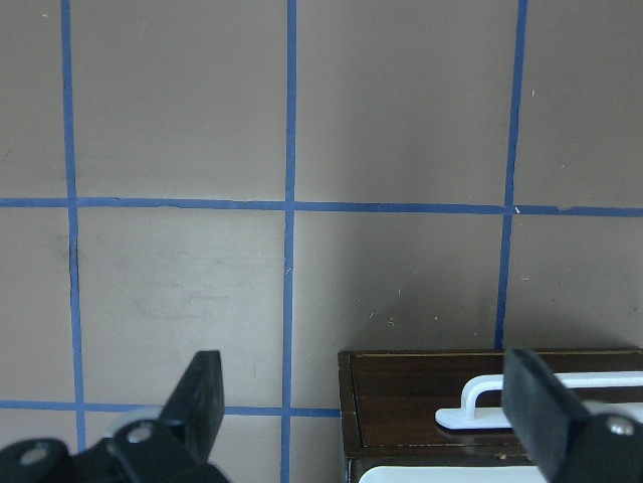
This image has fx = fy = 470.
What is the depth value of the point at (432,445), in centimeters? 34.6 centimeters
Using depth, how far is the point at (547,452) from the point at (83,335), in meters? 0.537 meters
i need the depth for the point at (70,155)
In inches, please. 20.1 inches
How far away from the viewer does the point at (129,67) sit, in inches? 19.7 inches
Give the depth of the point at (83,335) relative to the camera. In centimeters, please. 53.3 centimeters
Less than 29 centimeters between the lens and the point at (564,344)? no
